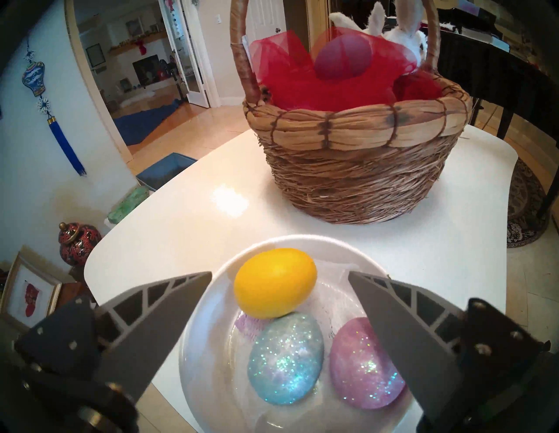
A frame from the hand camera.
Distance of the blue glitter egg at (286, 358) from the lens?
10.2 cm or so.
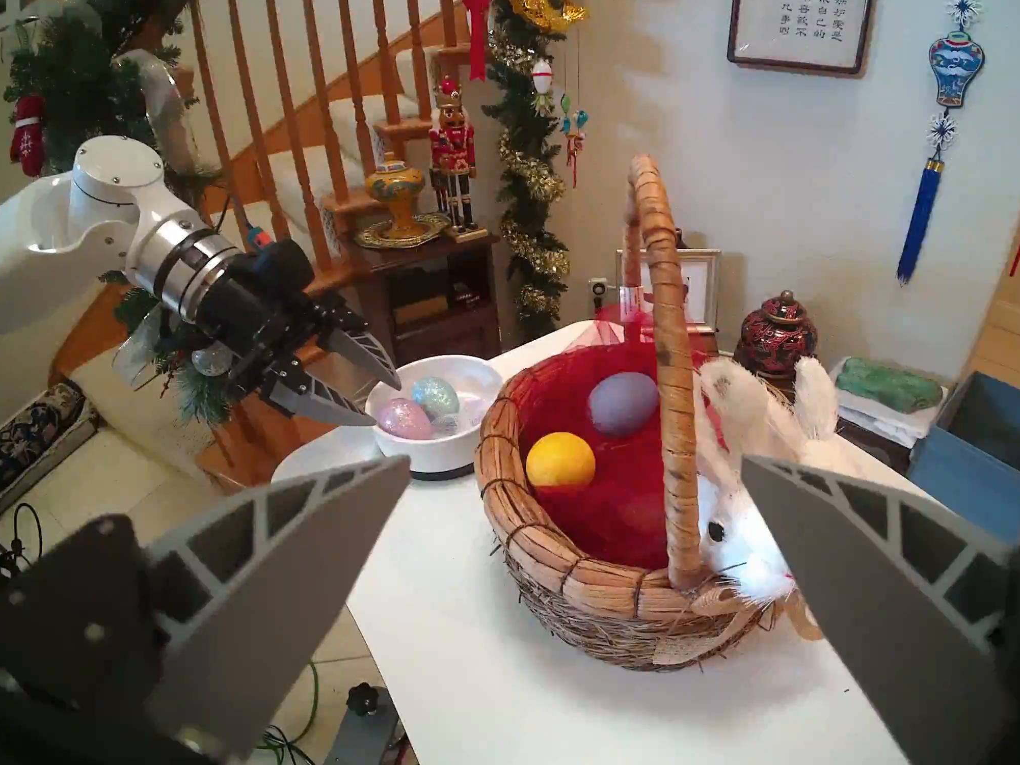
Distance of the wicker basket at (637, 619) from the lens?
22.9 cm or so.
